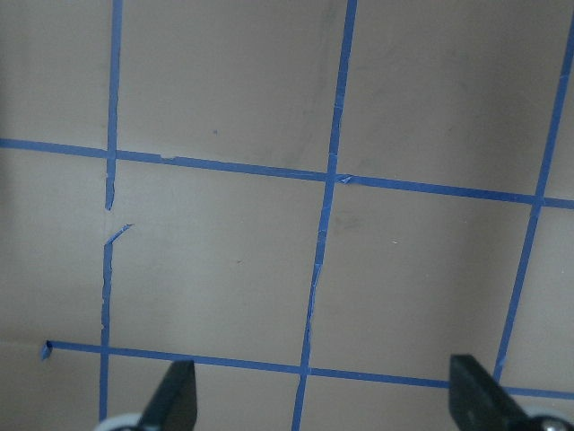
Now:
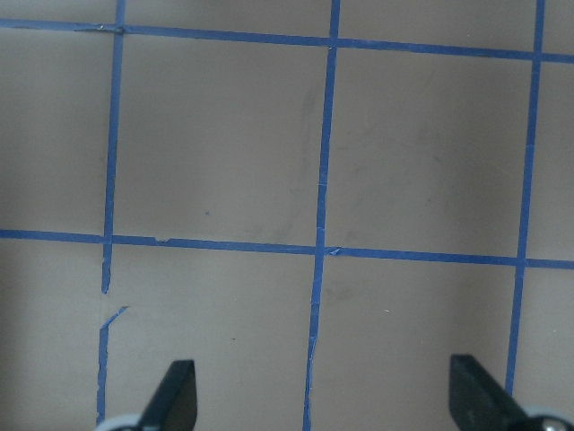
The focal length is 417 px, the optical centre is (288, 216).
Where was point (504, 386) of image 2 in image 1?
[504, 322]
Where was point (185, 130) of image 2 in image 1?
[193, 39]
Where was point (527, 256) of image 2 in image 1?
[546, 195]
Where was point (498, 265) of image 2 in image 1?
[514, 202]
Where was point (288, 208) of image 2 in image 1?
[300, 131]
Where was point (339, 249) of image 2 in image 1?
[351, 177]
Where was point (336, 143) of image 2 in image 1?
[356, 61]
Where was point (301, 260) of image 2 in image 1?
[311, 187]
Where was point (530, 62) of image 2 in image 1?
out of view
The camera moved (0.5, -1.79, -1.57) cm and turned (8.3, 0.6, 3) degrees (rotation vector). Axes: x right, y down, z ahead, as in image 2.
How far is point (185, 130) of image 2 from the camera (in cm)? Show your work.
In image 1: (193, 39)
Lens distortion: small
With the camera's turn undone = (193, 39) rotated by (-8.3, -0.6, -3) degrees = (186, 111)
Disparity in y = 111 - 130 = -19 px
Pixels from centre = 111 - 216 = -105 px
Depth = (focal length × move down - pixels from centre × move ahead) / disparity = (417 × (-1.79) - (-105) × (-1.57)) / (-19) = (-746.43 - 164.85) / (-19) = -911.28 / (-19) = 48.0 cm
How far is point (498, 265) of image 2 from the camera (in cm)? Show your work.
In image 1: (514, 202)
Lens distortion: small
With the camera's turn undone = (514, 202) rotated by (-8.3, -0.6, -3) degrees = (510, 251)
Disparity in y = 251 - 265 = -14 px
Pixels from centre = 251 - 216 = 35 px
Depth = (focal length × move down - pixels from centre × move ahead) / disparity = (417 × (-1.79) - 35 × (-1.57)) / (-14) = (-746.43 - (-54.95)) / (-14) = -691.48 / (-14) = 49.4 cm
